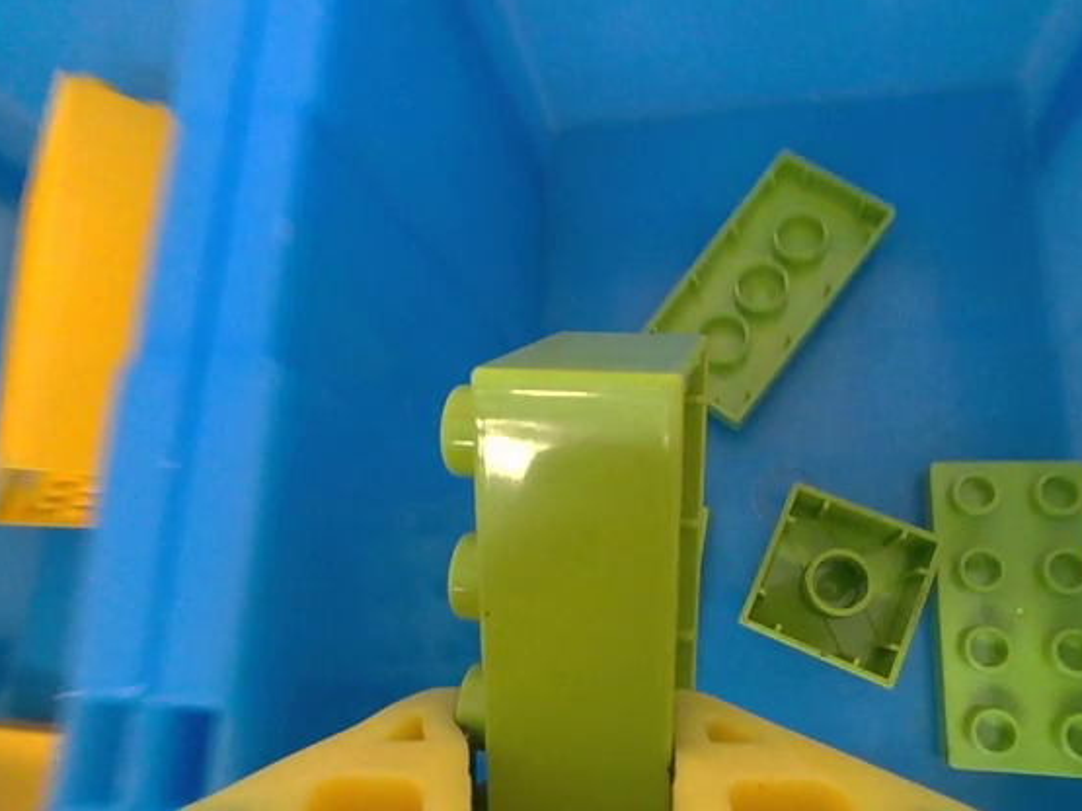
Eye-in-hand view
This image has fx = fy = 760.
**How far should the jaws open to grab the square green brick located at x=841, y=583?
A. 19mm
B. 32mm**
B

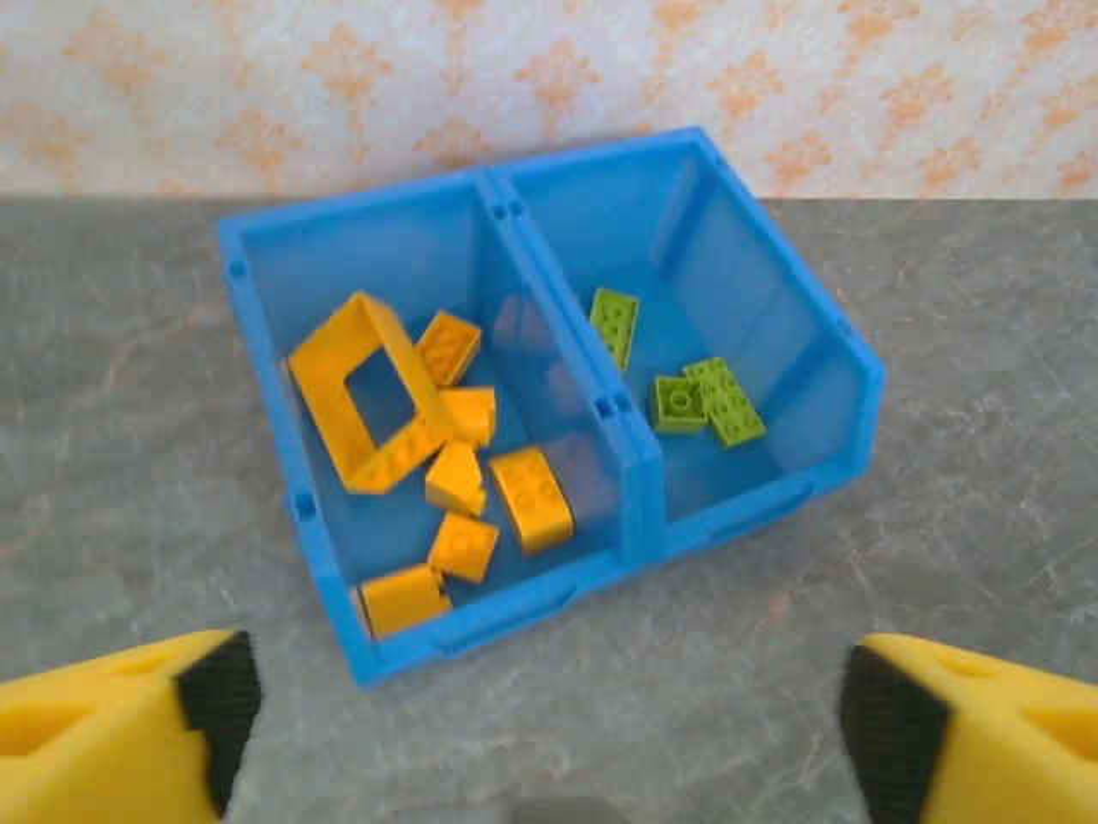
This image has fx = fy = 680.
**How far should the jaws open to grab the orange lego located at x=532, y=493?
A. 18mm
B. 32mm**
B

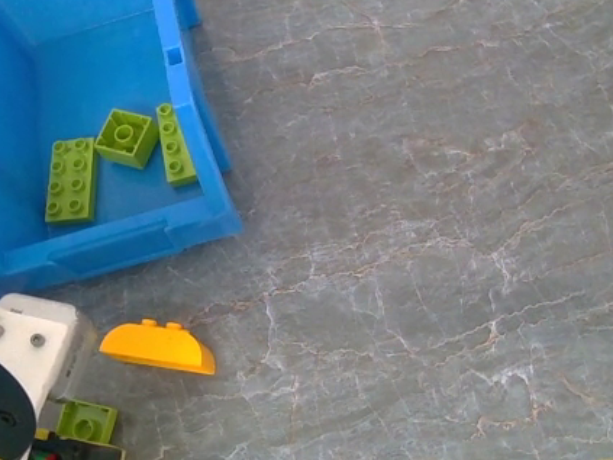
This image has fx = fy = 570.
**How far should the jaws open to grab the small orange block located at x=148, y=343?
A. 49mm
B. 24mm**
B

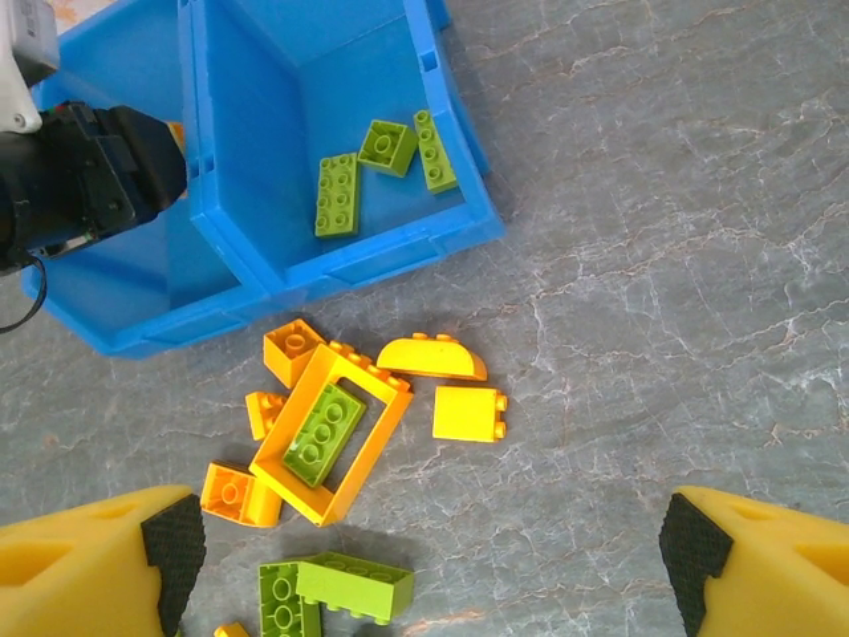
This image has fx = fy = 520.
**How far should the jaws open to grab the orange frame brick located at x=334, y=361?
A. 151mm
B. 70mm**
B

